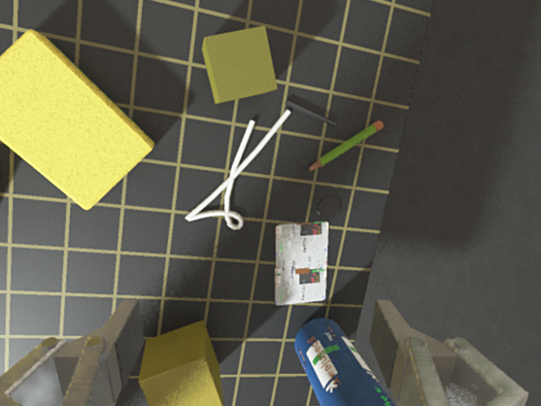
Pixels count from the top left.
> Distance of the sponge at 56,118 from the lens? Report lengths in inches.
9.6
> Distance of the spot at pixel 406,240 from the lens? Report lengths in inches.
43.1
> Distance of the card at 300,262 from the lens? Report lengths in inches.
13.7
